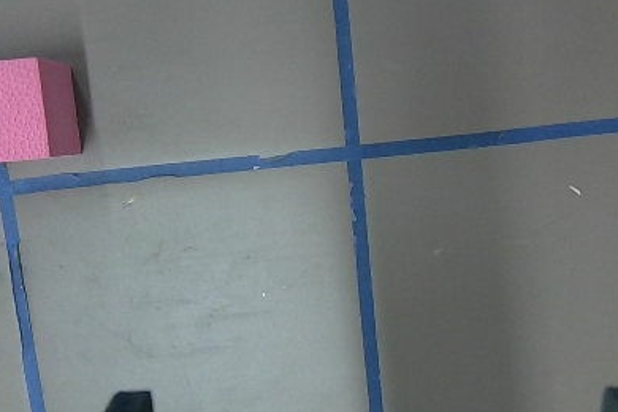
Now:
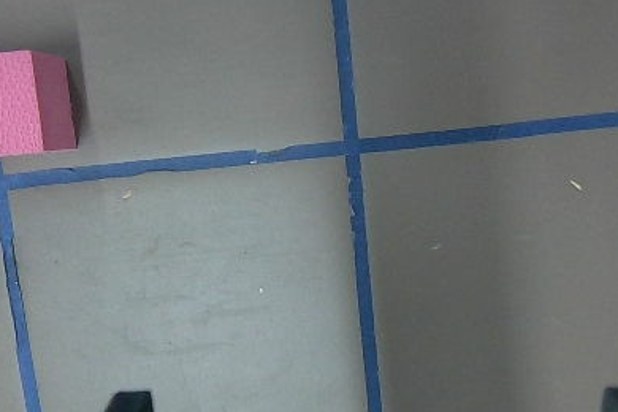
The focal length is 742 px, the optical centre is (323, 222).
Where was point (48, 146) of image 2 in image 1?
[54, 152]
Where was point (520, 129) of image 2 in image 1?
[520, 134]
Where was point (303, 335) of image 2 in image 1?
[305, 338]
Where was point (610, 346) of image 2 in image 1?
[610, 350]
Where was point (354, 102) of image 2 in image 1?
[355, 108]
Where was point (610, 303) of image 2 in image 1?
[610, 307]
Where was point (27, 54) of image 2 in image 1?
[34, 61]
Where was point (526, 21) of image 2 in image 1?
[526, 28]
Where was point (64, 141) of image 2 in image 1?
[69, 147]
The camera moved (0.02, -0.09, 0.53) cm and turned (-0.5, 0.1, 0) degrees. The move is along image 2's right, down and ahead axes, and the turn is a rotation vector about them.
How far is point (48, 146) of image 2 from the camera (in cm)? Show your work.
In image 1: (54, 152)
Lens distortion: small
Corrected for the turn = (54, 152) rotated by (0.5, -0.1, 0) degrees = (52, 145)
Parallax in x = 52 − 48 = 4 px, too small to triangulate
Depth by eye ≈ 44.4 cm
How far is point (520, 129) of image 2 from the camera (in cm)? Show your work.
In image 1: (520, 134)
Lens distortion: small
Corrected for the turn = (520, 134) rotated by (0.5, -0.1, 0) degrees = (519, 127)
Parallax in y = 127 − 129 = -2 px, too small to triangulate
Depth by eye ≈ 49.2 cm
